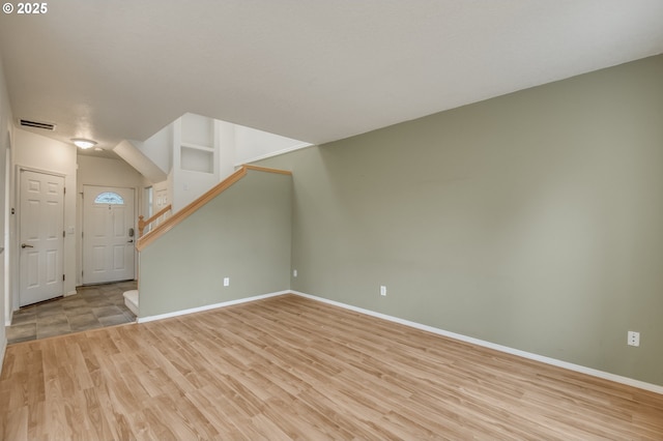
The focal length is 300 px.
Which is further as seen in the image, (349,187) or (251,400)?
(349,187)

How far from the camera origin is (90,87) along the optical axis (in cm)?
284

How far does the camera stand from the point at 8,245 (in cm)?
362

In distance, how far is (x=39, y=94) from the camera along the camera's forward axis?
9.86ft

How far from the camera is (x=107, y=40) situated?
2.09m

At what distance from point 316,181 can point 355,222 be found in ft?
3.45

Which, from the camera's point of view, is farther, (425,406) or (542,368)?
(542,368)

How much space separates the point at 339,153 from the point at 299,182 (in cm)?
98

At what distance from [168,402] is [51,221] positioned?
450 centimetres

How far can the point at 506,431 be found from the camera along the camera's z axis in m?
1.83

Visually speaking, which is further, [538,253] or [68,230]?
[68,230]

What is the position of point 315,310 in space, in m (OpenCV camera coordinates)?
(-0.23, 1.29, 4.28)

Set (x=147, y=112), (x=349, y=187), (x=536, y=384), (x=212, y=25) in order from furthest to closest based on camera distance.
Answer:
(x=349, y=187), (x=147, y=112), (x=536, y=384), (x=212, y=25)

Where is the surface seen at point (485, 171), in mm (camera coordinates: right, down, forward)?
(1587, -508, 3070)

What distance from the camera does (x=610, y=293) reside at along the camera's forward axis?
7.94ft

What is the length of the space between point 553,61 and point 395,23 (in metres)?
1.41

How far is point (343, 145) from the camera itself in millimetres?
4457

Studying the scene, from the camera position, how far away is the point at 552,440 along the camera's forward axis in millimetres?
1758

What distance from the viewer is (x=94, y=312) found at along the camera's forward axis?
4.29 meters

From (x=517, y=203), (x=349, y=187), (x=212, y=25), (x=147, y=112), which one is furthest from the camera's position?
(x=349, y=187)

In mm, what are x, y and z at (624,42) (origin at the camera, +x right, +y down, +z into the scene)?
(2056, -1248, 2092)

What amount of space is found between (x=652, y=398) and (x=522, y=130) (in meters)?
2.31

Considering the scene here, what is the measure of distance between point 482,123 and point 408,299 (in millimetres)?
2155
